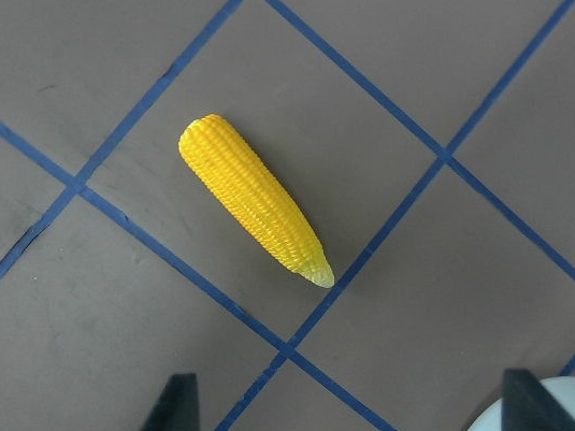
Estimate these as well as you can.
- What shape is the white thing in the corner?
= Rounded, with a curved edge
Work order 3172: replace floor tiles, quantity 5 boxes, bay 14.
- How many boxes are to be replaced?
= 5 boxes
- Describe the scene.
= A toy-like ear of corn lies on a grey tiled surface with dark blue lines between the tiles. Part of a pale, rounded object shows in the bottom right corner. Dark, blurry gripper tips poke in at the bottom edge.
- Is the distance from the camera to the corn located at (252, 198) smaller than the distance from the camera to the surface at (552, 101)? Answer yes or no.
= Yes
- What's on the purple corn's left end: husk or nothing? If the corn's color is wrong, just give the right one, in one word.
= Yellow
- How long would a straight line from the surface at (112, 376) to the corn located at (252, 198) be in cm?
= 20.7
